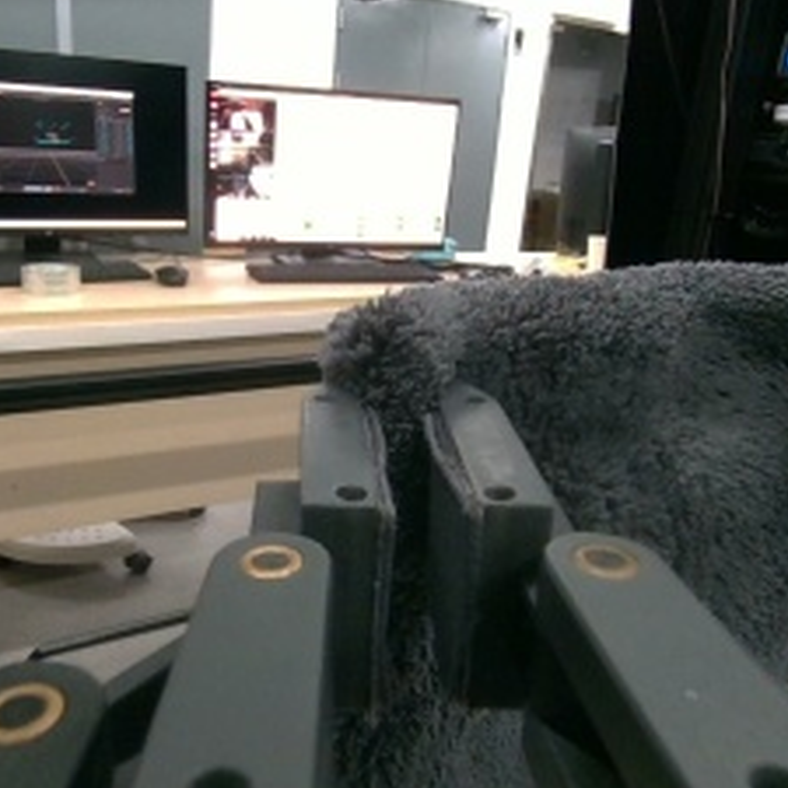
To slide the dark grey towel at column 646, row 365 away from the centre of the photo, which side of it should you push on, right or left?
left

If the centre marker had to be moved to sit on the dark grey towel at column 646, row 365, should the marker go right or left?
right

